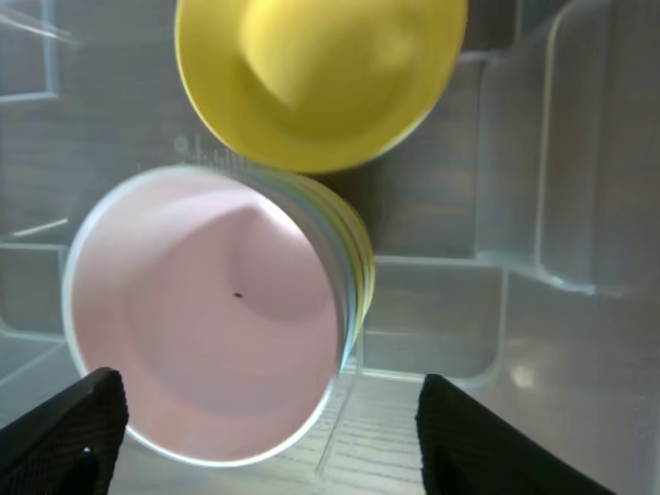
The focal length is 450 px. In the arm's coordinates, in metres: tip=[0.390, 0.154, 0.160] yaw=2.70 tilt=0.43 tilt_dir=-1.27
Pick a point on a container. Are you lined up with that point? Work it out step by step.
Container: pixel (576, 351)
Going straight down, the gripper lands at: (355, 275)
Offset right in the picture ≈ 0.113 m
Offset up in the picture ≈ -0.034 m
Picture right, in the arm's axes = (cos(yaw), sin(yaw)) = (cos(2.70), sin(2.70)) = (-0.904, 0.427)
Picture up, in the arm's axes = (-sin(yaw), cos(yaw)) = (-0.427, -0.904)
Move = offset right * picture right + offset up * picture up = 0.113 * (-0.904, 0.427) + (-0.034) * (-0.427, -0.904) = (-0.088, 0.079) m
New position = tip + move = (0.390, 0.154) + (-0.088, 0.079) = (0.302, 0.233) m
Length of the move = sqrt((-0.088)^2 + 0.079^2) = 0.118 m
Lined up (within 0.02 m)? 0.118 >= 0.02, so no
